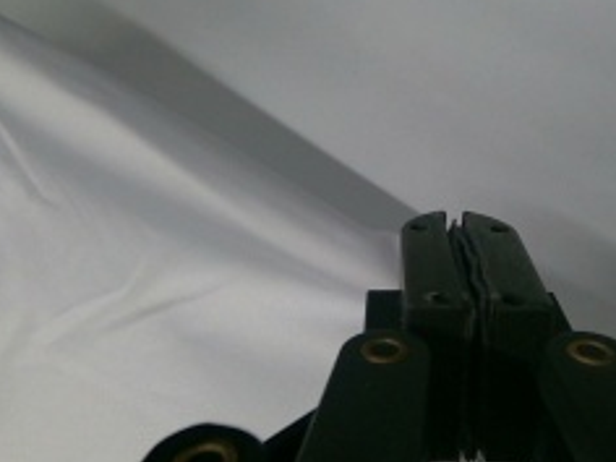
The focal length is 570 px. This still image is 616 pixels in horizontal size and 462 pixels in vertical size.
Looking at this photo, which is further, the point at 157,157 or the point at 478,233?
the point at 157,157

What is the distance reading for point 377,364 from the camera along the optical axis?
0.222 ft

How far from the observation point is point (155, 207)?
168 millimetres

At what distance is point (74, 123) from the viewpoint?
17.4cm

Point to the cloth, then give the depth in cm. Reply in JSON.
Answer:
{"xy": [103, 296], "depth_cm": 18.1}

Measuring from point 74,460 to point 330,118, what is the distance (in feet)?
0.394

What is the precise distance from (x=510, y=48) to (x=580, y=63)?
2.1 cm

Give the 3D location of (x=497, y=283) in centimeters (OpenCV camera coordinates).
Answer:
(2.7, 0.8, 7.8)

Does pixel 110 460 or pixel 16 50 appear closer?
pixel 110 460

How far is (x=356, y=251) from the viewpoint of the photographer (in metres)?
0.125

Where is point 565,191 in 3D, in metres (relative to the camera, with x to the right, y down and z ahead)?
(0.062, -0.009, 0.128)

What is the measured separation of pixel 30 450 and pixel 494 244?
0.154 meters

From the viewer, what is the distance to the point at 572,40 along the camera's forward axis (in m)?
0.146

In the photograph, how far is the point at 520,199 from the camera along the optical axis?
13.3 cm

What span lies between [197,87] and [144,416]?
4.68 inches

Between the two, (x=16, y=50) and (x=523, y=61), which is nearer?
(x=523, y=61)

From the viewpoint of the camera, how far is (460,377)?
7.6 centimetres

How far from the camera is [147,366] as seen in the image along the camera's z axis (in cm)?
16.4
